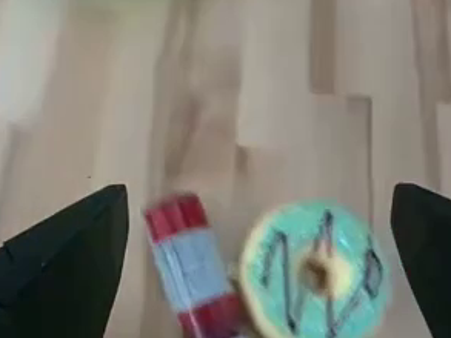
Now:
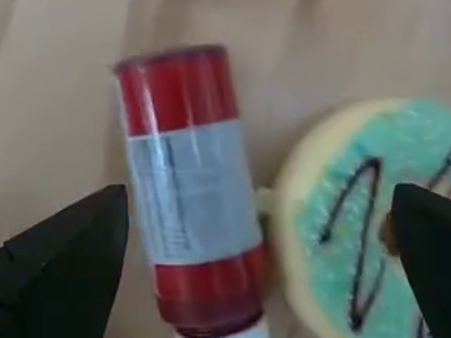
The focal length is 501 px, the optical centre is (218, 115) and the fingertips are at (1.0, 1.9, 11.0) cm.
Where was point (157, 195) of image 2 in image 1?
[172, 272]
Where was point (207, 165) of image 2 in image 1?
[194, 251]
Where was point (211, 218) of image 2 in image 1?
[202, 280]
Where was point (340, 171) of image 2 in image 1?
[266, 242]
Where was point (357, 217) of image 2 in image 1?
[280, 266]
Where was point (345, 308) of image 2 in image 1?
[285, 320]
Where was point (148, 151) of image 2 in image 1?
[162, 249]
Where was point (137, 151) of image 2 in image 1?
[158, 250]
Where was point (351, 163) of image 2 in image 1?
[271, 237]
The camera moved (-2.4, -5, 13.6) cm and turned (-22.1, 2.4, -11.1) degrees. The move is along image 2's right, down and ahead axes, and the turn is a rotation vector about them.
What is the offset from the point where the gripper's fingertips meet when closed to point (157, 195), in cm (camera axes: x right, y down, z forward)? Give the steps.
In image 1: (172, 272)
Lens distortion: small
Without the rotation = (172, 272) rotated by (22.1, -2.4, 11.1) degrees = (143, 62)
Disparity in y = 62 - 195 = -133 px
Pixels from centre = 62 - 115 = -53 px
Depth = (focal length · move down - pixels from centre · move ahead) / disparity = (501 · (-5) - (-53) · 13.6) / (-133) = (-2505 - (-720.8)) / (-133) = -1784.2 / (-133) = 13.4 cm
Right of the camera = (x - centre x) · depth / focal length = (157 - 218) · 13.4 / 501 = -1.6 cm
Down from the camera = (y - centre y) · depth / focal length = (195 - 115) · 13.4 / 501 = 2.1 cm
From the fingertips = (right, down, depth) - fingertips = (-1.6, 2.1, 13.4) - (1.0, 1.9, 11.0) = (-2.6, 0.2, 2.4) cm
Between the fingers? no
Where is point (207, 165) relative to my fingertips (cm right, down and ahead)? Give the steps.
In image 1: (194, 251)
Lens distortion: small
Without the rotation = (194, 251) rotated by (22.1, -2.4, 11.1) degrees = (167, 47)
Disparity in y = 47 - 165 = -118 px
Pixels from centre = 47 - 115 = -68 px
Depth = (focal length · move down - pixels from centre · move ahead) / disparity = (501 · (-5) - (-68) · 13.6) / (-118) = (-2505 - (-924.8)) / (-118) = -1580.2 / (-118) = 13.4 cm
Right of the camera = (x - centre x) · depth / focal length = (207 - 218) · 13.4 / 501 = -0.3 cm
Down from the camera = (y - centre y) · depth / focal length = (165 - 115) · 13.4 / 501 = 1.3 cm
From the fingertips = (right, down, depth) - fingertips = (-0.3, 1.3, 13.4) - (1.0, 1.9, 11.0) = (-1.3, -0.6, 2.4) cm
Between the fingers? no
